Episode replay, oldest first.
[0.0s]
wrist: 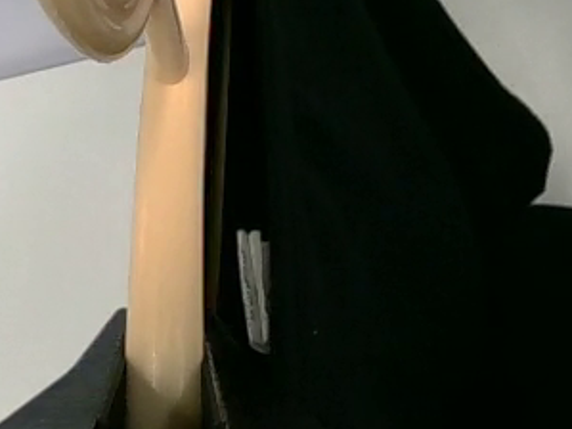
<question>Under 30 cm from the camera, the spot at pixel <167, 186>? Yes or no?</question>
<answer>yes</answer>
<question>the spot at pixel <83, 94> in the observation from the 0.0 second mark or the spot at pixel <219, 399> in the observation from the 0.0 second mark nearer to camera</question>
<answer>spot at pixel <219, 399> in the observation from the 0.0 second mark</answer>
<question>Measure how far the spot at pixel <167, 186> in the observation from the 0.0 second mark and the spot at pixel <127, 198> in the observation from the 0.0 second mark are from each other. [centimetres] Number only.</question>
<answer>60.1</answer>
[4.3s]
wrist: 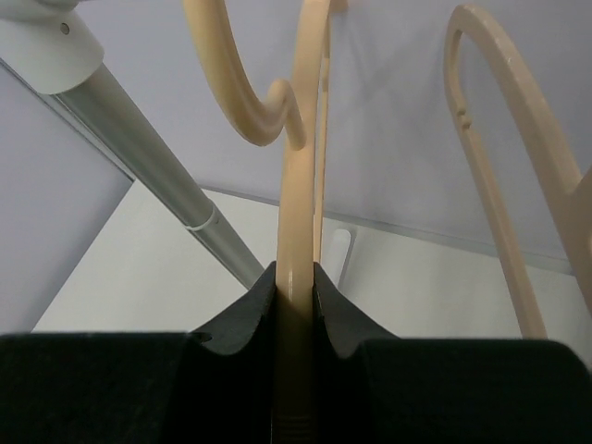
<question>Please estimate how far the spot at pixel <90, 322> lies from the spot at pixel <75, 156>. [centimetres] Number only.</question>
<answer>32.8</answer>
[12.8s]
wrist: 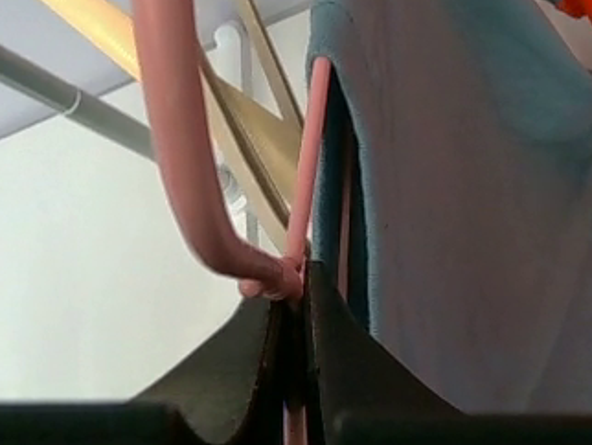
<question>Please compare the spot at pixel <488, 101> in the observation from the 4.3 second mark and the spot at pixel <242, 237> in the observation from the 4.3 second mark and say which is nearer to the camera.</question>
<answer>spot at pixel <488, 101> in the observation from the 4.3 second mark</answer>
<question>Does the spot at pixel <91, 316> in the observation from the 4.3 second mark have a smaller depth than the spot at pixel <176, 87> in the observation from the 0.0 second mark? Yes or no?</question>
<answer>no</answer>
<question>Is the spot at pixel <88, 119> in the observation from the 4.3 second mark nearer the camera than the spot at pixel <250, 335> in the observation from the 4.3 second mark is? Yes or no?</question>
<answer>no</answer>
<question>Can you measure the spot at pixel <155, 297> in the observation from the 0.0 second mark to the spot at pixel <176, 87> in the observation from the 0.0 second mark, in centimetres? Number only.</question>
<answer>4.1</answer>
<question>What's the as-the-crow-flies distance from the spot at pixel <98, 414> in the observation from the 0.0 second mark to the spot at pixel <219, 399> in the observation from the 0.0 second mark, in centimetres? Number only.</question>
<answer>1.7</answer>
